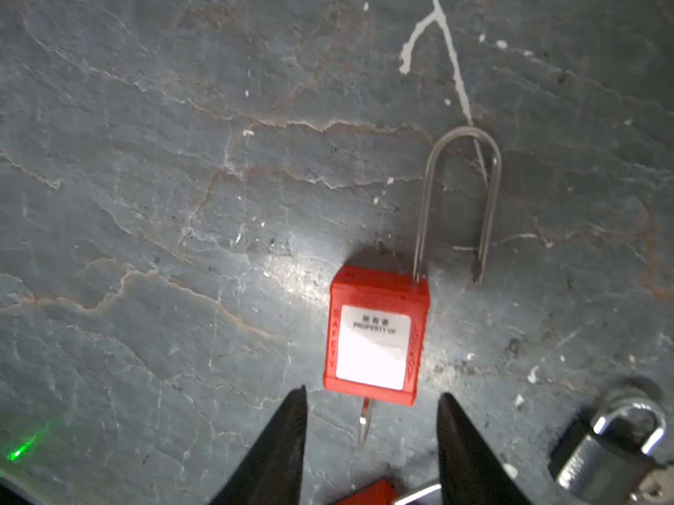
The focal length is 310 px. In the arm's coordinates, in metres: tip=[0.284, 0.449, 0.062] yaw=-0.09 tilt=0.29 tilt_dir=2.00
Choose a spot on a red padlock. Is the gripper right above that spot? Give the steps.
Red padlock: at (379, 306)
Spot straight below the gripper: (379, 348)
Gap right in the picture ~ 0.001 m
Gap up in the picture ~ 0.016 m
Picture right, in the arm's axes = (cos(yaw), sin(yaw)) = (cos(-0.09), sin(-0.09)) = (0.996, -0.090)
Picture up, in the arm's axes = (-sin(yaw), cos(yaw)) = (0.090, 0.996)
Move = gap right * picture right + gap up * picture up = 0.001 * (0.996, -0.090) + 0.016 * (0.090, 0.996) = (0.002, 0.016) m
New position = tip + move = (0.284, 0.449) + (0.002, 0.016) = (0.286, 0.465) m
Length of the move = sqrt(0.002**2 + 0.016**2) = 0.016 m
Lined up (within 0.02 m)? 0.016 < 0.02, so yes
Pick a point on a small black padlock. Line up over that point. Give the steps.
Small black padlock: at (600, 471)
Spot straight below the gripper: (379, 348)
Gap right in the picture ~ 0.094 m
Gap up in the picture ~ -0.053 m
Picture right, in the arm's axes = (cos(yaw), sin(yaw)) = (cos(-0.09), sin(-0.09)) = (0.996, -0.090)
Picture up, in the arm's axes = (-sin(yaw), cos(yaw)) = (0.090, 0.996)
Move = gap right * picture right + gap up * picture up = 0.094 * (0.996, -0.090) + (-0.053) * (0.090, 0.996) = (0.089, -0.061) m
New position = tip + move = (0.284, 0.449) + (0.089, -0.061) = (0.373, 0.388) m
Length of the move = sqrt(0.089**2 + (-0.061)**2) = 0.108 m
Lined up before moving (within 0.02 m)? 0.108 >= 0.02, so no
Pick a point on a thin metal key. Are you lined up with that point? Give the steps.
Thin metal key: at (661, 484)
Spot straight below the gripper: (379, 348)
Gap right in the picture ~ 0.128 m
Gap up in the picture ~ -0.068 m
Picture right, in the arm's axes = (cos(yaw), sin(yaw)) = (cos(-0.09), sin(-0.09)) = (0.996, -0.090)
Picture up, in the arm's axes = (-sin(yaw), cos(yaw)) = (0.090, 0.996)
Move = gap right * picture right + gap up * picture up = 0.128 * (0.996, -0.090) + (-0.068) * (0.090, 0.996) = (0.121, -0.079) m
New position = tip + move = (0.284, 0.449) + (0.121, -0.079) = (0.405, 0.370) m
Length of the move = sqrt(0.121**2 + (-0.079)**2) = 0.145 m
Lined up (within 0.02 m)? 0.145 >= 0.02, so no
